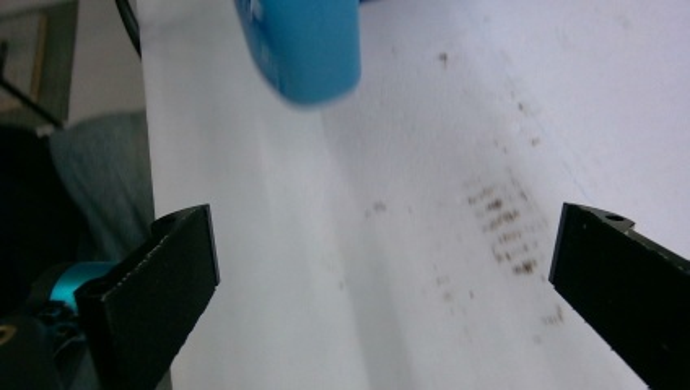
Pick the farther one: the spot at [430, 268] or the spot at [199, 202].
the spot at [199, 202]
Is the spot at [147, 366] nearer the camera than the spot at [451, 101], or is it the reverse?
the spot at [147, 366]
distance camera the spot at [401, 169]
roughly 10.4 inches
how far away is the spot at [412, 247] from the camera in this shot
roughly 9.5 inches
